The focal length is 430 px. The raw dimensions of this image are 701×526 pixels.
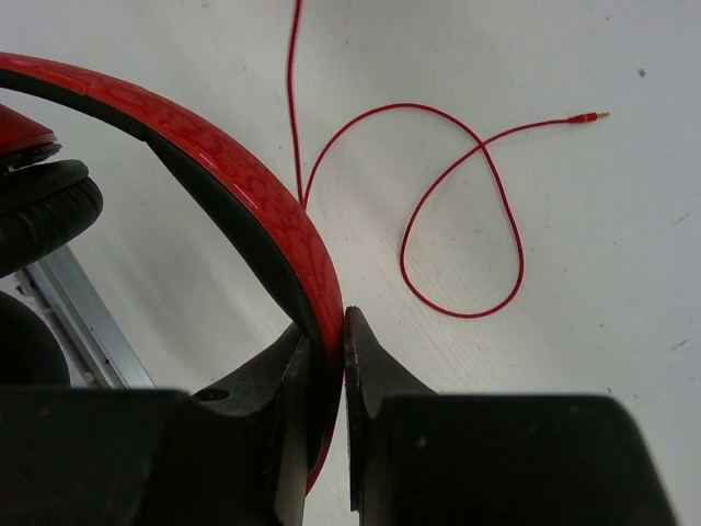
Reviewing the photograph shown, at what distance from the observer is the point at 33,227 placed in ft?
0.391

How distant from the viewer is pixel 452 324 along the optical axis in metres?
0.345

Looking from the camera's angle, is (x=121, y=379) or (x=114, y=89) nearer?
(x=114, y=89)

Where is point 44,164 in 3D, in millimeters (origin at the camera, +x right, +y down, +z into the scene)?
(-94, -32, 130)

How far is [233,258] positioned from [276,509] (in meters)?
0.291

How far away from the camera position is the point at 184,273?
1.135 ft

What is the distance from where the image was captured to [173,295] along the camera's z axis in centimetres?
34.4

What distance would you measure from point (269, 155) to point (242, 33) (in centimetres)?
10.9

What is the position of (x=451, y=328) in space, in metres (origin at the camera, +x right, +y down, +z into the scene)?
(0.081, 0.047, 0.344)

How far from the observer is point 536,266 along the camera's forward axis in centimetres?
34.9

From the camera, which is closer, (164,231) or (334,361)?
(334,361)

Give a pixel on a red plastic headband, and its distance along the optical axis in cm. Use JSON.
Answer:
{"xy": [252, 197], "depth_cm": 10.5}

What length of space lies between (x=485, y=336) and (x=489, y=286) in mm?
41

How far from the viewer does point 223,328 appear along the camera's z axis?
34.3cm

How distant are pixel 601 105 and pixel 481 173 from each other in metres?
0.120

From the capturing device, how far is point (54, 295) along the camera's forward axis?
1.128 ft

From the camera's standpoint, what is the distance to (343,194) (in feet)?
1.154

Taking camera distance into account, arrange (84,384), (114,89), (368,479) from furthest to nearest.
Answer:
(84,384), (114,89), (368,479)
